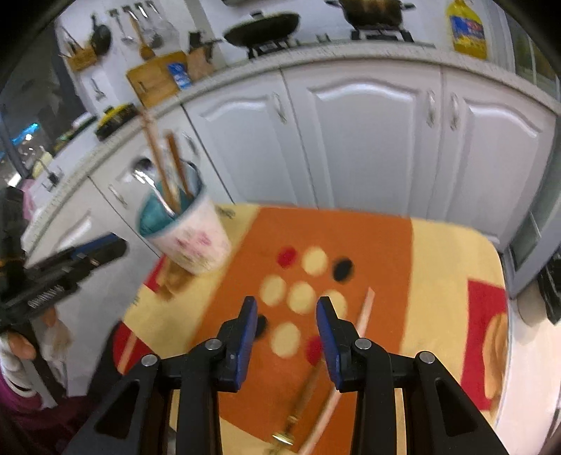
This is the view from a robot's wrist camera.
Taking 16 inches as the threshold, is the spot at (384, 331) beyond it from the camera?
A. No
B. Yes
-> A. No
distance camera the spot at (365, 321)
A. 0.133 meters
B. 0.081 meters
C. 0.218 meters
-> C. 0.218 meters
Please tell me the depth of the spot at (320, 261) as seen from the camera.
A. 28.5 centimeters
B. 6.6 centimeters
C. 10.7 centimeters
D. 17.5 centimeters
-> A. 28.5 centimeters
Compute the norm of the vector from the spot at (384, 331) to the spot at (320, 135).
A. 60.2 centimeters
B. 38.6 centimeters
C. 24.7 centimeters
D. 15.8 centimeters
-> A. 60.2 centimeters
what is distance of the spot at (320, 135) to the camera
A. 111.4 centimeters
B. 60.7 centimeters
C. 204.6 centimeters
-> B. 60.7 centimeters
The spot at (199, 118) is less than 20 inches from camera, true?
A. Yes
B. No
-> B. No
